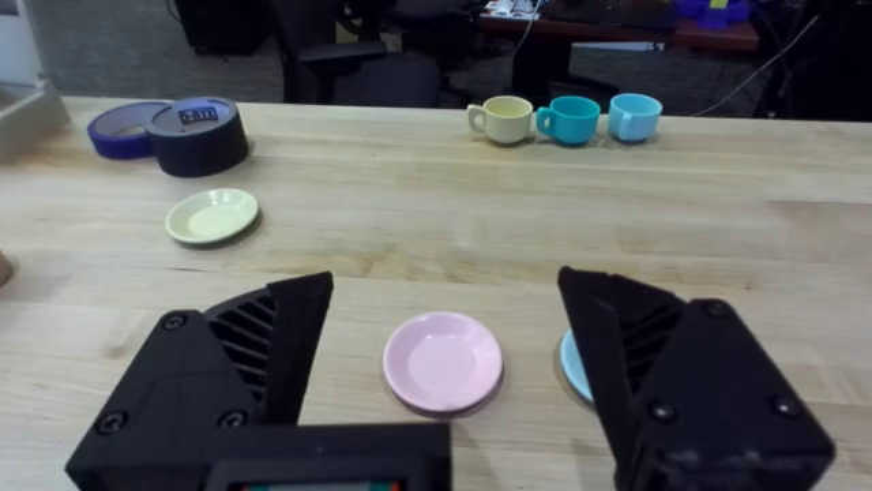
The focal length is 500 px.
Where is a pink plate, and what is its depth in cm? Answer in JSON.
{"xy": [443, 355], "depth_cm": 34.0}
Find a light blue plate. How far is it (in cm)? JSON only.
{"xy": [567, 366], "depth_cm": 32.8}
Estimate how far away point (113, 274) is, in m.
0.41
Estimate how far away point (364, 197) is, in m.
0.49
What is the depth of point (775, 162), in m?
0.54
